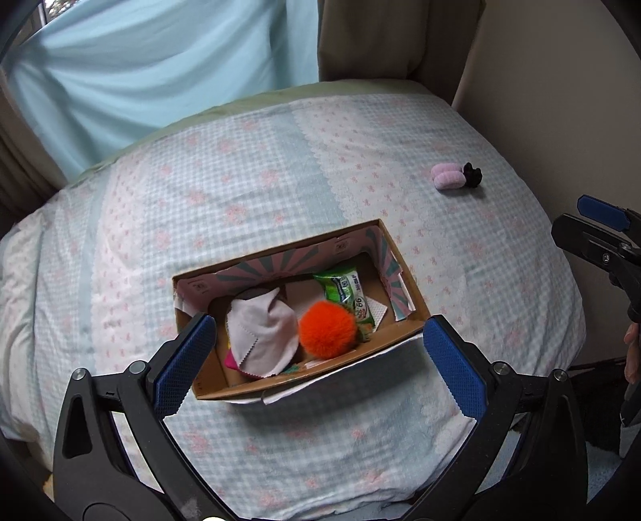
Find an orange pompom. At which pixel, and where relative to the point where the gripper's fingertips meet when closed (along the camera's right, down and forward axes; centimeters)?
[327,330], offset (0.8, 6.6, 15.2)

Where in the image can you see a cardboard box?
(409, 321)

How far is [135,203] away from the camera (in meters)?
0.48

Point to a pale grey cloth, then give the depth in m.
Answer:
(263, 341), 0.307 m

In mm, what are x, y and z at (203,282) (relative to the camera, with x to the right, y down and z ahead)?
(-174, 55, 331)

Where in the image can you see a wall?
(561,100)

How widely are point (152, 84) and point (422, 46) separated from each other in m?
0.99

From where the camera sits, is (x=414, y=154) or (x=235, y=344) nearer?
(x=235, y=344)

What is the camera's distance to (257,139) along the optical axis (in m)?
0.55

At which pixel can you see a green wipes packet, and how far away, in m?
(349, 295), 0.346 m

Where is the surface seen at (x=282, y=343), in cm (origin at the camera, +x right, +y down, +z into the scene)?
(-5.4, 13.6, 32.2)

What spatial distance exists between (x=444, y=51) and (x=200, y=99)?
3.127 feet

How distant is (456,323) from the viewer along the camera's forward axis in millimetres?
370

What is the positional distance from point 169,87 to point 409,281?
1000mm

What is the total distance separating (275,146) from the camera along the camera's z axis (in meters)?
0.54

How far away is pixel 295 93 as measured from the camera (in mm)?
649

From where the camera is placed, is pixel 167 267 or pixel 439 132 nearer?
pixel 167 267

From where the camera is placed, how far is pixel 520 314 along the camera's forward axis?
0.36 m

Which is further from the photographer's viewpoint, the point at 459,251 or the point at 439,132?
the point at 439,132

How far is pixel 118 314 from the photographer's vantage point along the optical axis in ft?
1.18

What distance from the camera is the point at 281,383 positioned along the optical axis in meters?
0.25

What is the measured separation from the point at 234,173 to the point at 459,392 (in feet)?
1.80
